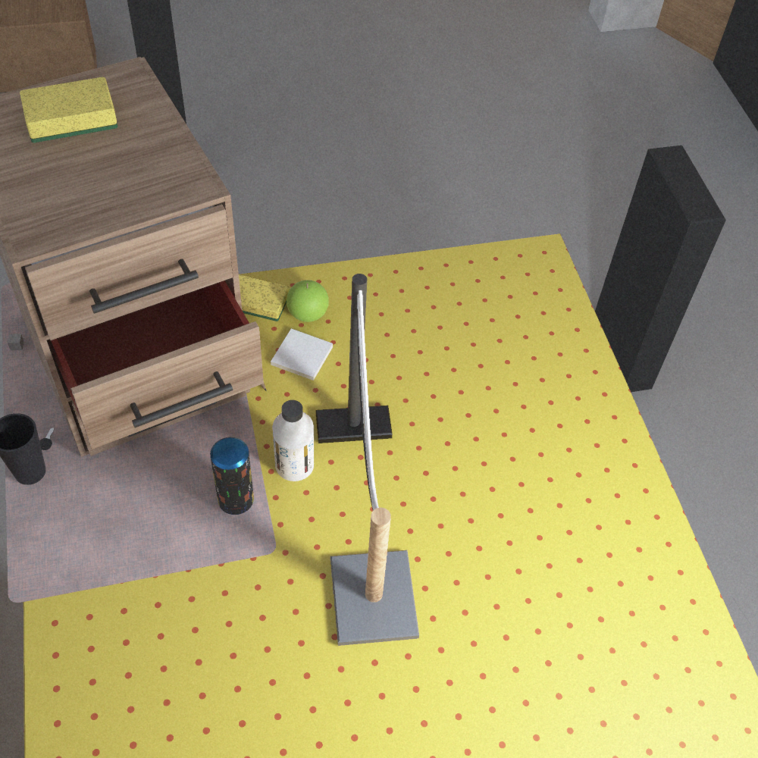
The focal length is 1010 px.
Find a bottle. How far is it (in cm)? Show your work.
Position in the image: (293, 442)
Edge pixels: (274, 441), (313, 439)
Size in the image = sqrt((313 - 274)**2 + (441 - 439)**2) = 39 px
Actual size ~ 5.6 cm
Depth = focal length * actual size / size in the image = 1010 * 5.6 / 39 = 145.0 cm
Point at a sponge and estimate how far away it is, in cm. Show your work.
Position in the image: (68, 109)
Edge pixels: (25, 116), (111, 101)
Size in the image = sqrt((111 - 25)**2 + (116 - 101)**2) = 87 px
Actual size ~ 11.0 cm
Depth = focal length * actual size / size in the image = 1010 * 11.0 / 87 = 127.7 cm
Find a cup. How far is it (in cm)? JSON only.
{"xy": [26, 456], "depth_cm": 143.1}
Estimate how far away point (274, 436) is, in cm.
145.2
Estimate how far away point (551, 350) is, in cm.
169.5
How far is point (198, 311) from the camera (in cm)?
151.7
